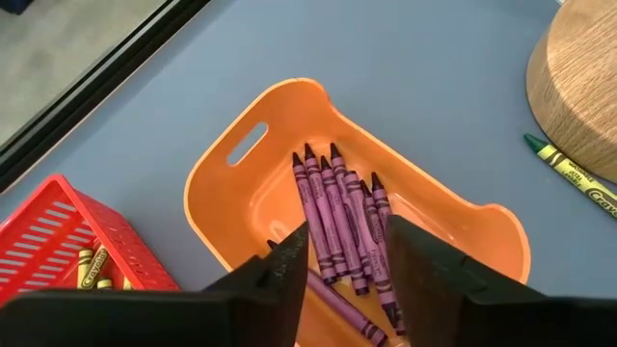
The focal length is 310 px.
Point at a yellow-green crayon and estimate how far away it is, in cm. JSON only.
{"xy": [599, 193], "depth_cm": 17.2}
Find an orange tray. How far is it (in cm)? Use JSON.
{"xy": [243, 207], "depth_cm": 21.6}
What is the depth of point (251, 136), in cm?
23.3
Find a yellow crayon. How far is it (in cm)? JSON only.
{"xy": [94, 268], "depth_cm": 22.6}
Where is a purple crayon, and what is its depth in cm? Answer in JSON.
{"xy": [350, 250], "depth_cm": 18.7}
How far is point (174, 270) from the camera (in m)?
0.224
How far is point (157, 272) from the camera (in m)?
0.204
